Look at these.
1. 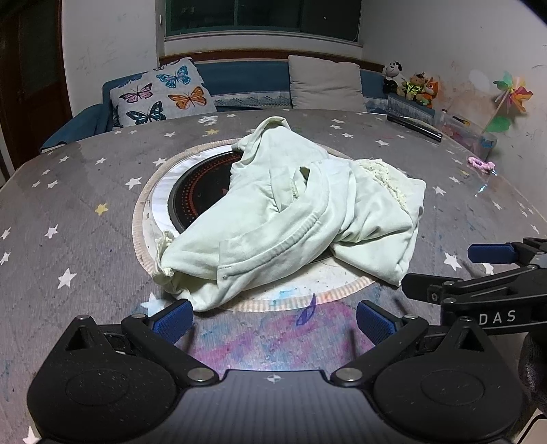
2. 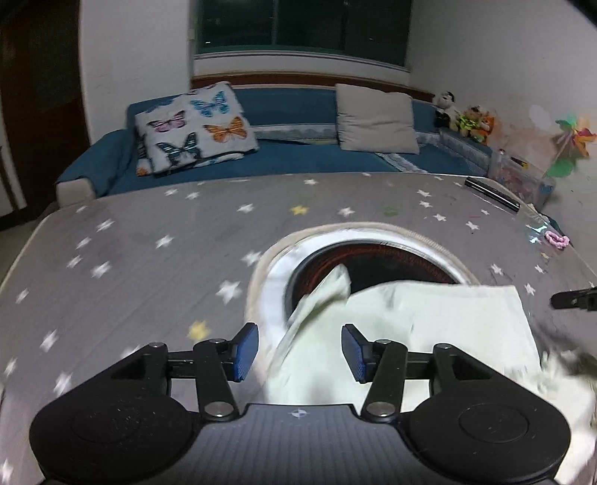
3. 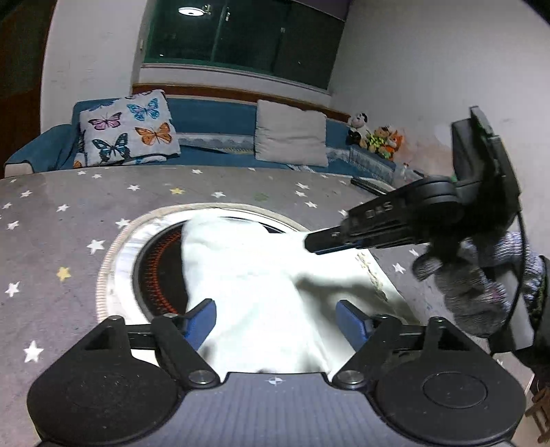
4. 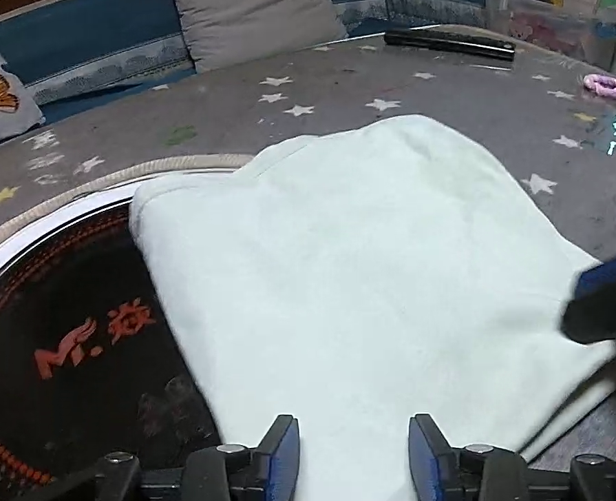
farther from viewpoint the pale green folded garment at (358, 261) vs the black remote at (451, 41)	the black remote
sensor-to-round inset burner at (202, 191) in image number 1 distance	289mm
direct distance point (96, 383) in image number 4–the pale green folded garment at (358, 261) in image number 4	125mm
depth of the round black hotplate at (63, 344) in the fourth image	225mm
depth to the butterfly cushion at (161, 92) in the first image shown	1239mm
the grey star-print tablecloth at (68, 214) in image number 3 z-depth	294mm
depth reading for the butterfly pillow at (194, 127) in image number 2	1275mm
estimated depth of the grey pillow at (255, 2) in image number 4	1663mm
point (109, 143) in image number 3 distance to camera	1131mm
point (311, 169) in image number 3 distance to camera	1795mm
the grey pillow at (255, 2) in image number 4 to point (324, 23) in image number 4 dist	276mm
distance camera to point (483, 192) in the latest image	238mm
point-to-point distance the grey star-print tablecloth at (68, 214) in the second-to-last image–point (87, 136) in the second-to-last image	1243mm
